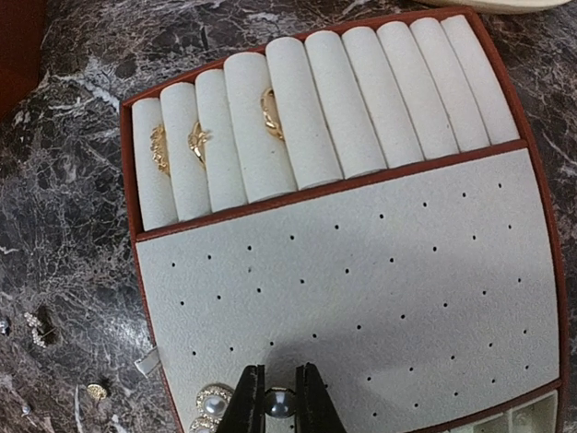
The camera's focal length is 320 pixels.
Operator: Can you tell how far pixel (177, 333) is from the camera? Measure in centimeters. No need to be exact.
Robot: Around 10 cm.
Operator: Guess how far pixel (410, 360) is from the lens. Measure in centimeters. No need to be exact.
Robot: It's about 9 cm away.
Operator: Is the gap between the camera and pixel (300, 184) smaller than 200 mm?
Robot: Yes
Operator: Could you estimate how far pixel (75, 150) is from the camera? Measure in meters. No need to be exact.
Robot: I'd estimate 0.15 m.
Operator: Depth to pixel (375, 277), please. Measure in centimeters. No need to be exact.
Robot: Pixel (375, 277) sits about 9 cm away.
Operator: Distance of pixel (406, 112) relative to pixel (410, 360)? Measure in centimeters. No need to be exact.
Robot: I'd say 8 cm.
